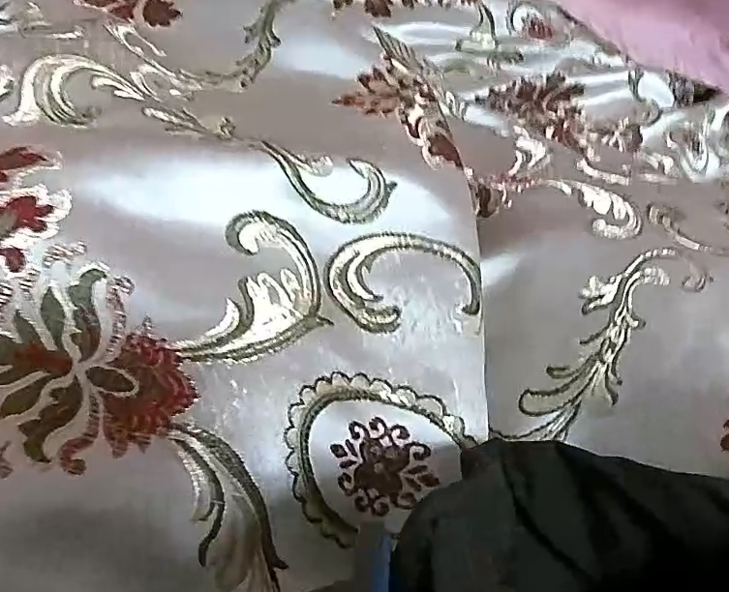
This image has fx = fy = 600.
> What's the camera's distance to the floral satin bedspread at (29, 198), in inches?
In camera coordinates, the floral satin bedspread at (29, 198) has a depth of 6.7 inches.
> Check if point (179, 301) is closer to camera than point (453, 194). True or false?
True
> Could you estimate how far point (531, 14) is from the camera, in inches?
Judging by eye, point (531, 14) is 22.4 inches from the camera.
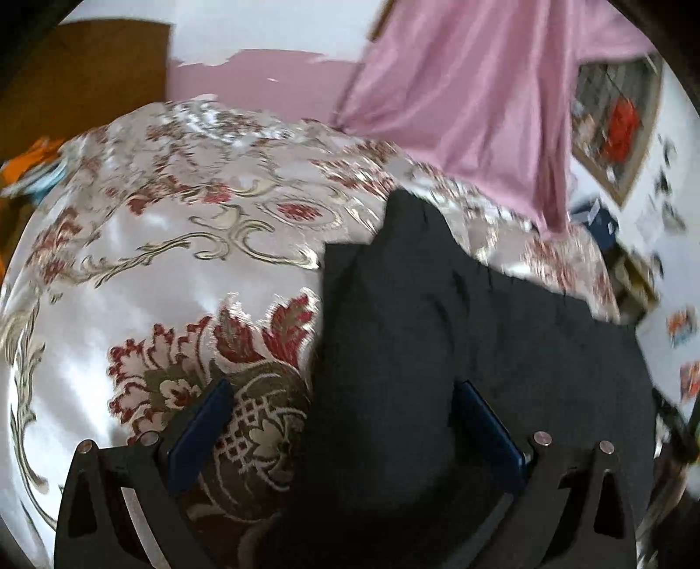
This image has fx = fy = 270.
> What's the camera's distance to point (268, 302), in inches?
In camera coordinates, point (268, 302) has a depth of 5.5 inches.
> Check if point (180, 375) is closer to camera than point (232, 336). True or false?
True
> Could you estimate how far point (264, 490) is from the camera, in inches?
Judging by eye, point (264, 490) is 3.1 inches from the camera.
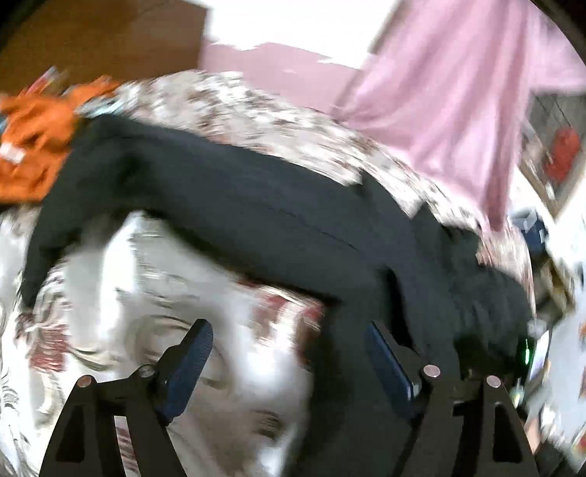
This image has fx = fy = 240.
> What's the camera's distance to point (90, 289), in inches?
In camera coordinates, point (90, 289) has a depth of 4.8 inches.
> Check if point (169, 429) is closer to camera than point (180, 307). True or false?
True
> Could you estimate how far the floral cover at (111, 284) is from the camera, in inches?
Judging by eye, the floral cover at (111, 284) is 5.2 inches from the camera.
